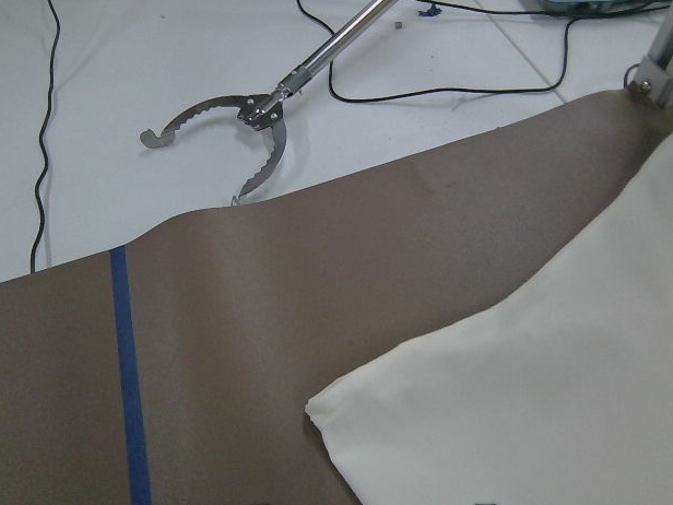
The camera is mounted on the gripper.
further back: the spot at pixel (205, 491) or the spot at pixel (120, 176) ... The spot at pixel (120, 176).
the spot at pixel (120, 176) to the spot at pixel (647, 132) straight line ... 457 millimeters.
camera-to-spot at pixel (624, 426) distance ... 239 millimeters.
